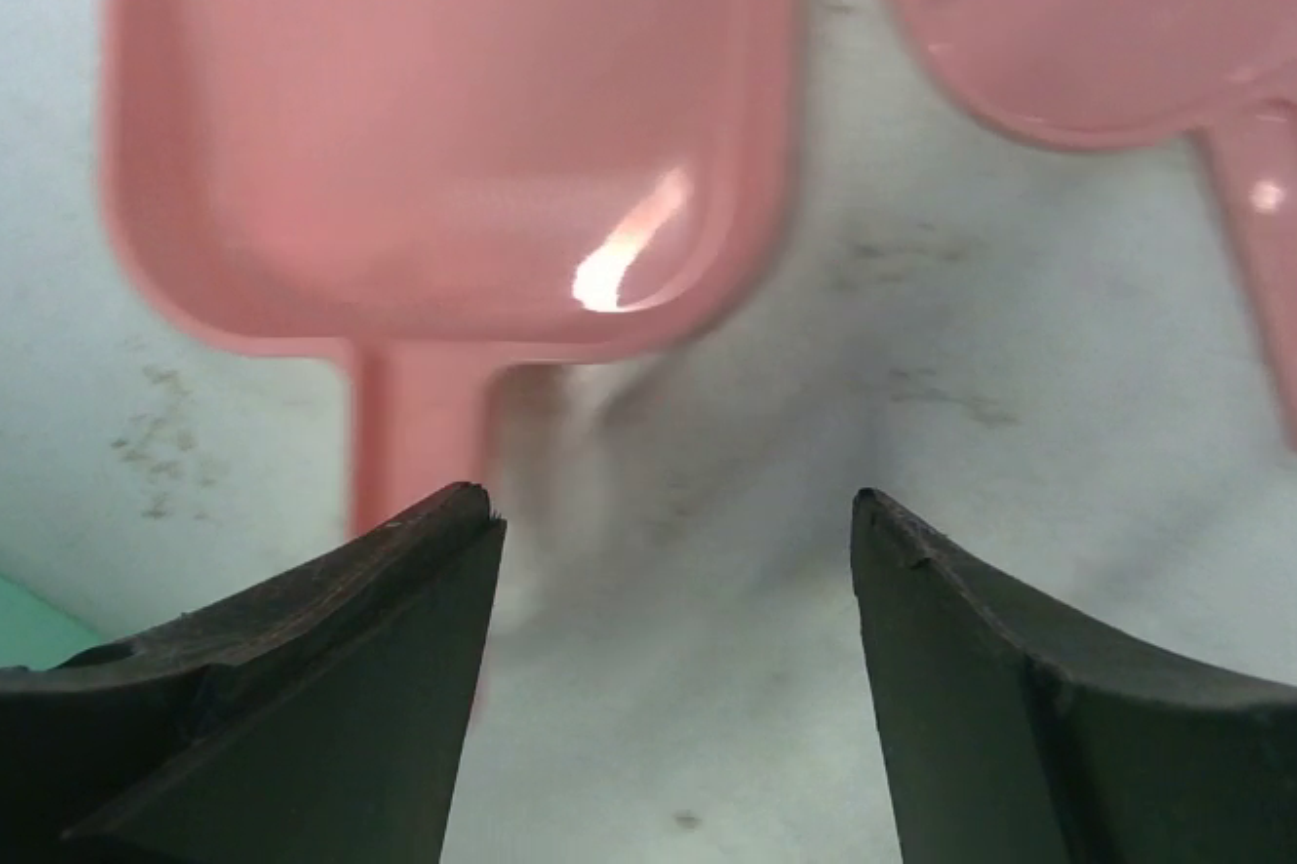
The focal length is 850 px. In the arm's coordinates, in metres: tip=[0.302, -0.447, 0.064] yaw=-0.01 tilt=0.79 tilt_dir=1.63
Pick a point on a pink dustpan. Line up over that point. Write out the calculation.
Pink dustpan: at (445, 123)
Spot straight below the gripper: (691, 461)
Offset right in the image ≈ -0.055 m
Offset up in the image ≈ 0.076 m
Image right, in the arm's axes = (cos(yaw), sin(yaw)) = (cos(-0.01), sin(-0.01)) = (1.000, -0.010)
Image up, in the arm's axes = (-sin(yaw), cos(yaw)) = (0.010, 1.000)
Move = offset right * image right + offset up * image up = -0.055 * (1.000, -0.010) + 0.076 * (0.010, 1.000) = (-0.054, 0.077) m
New position = tip + move = (0.302, -0.447) + (-0.054, 0.077) = (0.248, -0.370) m
Distance to move = sqrt((-0.054)^2 + 0.077^2) = 0.094 m
Lined up before the move (within 0.02 m)? 0.094 >= 0.02, so no
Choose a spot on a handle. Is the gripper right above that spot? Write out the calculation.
Handle: at (1272, 160)
Spot straight below the gripper: (691, 461)
Offset right in the image ≈ 0.121 m
Offset up in the image ≈ 0.066 m
Image right, in the arm's axes = (cos(yaw), sin(yaw)) = (cos(-0.01), sin(-0.01)) = (1.000, -0.010)
Image up, in the arm's axes = (-sin(yaw), cos(yaw)) = (0.010, 1.000)
Move = offset right * image right + offset up * image up = 0.121 * (1.000, -0.010) + 0.066 * (0.010, 1.000) = (0.122, 0.065) m
New position = tip + move = (0.302, -0.447) + (0.122, 0.065) = (0.424, -0.382) m
Distance to move = sqrt(0.122^2 + 0.065^2) = 0.138 m
Lined up (within 0.02 m)? 0.138 >= 0.02, so no
